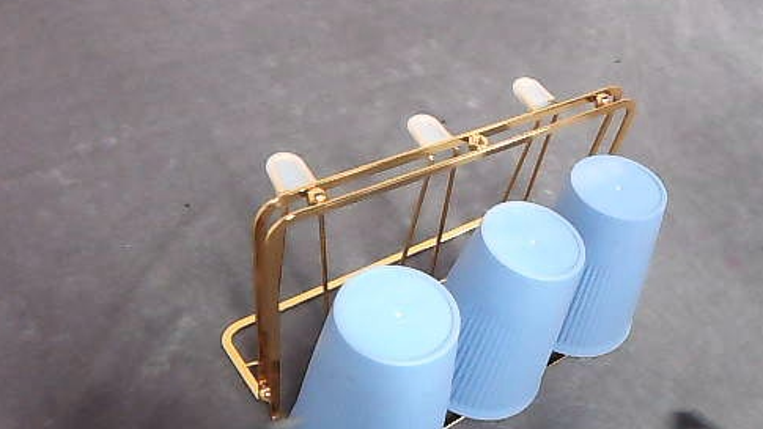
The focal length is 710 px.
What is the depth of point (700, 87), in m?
0.755
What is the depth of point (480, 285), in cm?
35.8
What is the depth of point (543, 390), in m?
0.484
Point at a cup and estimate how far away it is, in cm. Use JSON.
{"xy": [375, 390], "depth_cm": 30.7}
